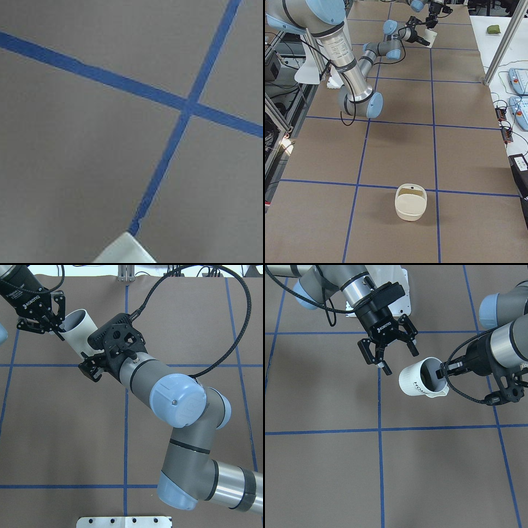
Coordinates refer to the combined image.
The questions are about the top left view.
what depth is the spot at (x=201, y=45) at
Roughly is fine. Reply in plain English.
Approximately 42 cm.

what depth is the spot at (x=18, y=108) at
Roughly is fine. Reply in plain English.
Approximately 38 cm.

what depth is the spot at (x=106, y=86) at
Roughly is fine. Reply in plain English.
Approximately 41 cm.

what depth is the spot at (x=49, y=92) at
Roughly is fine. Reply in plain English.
Approximately 39 cm.

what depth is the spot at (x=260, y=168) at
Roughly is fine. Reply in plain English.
Approximately 49 cm.

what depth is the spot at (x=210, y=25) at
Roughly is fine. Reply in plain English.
Approximately 42 cm.

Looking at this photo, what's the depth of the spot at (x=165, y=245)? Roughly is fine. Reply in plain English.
Maybe 48 cm.

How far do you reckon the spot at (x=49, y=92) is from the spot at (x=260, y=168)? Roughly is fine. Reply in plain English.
21 cm

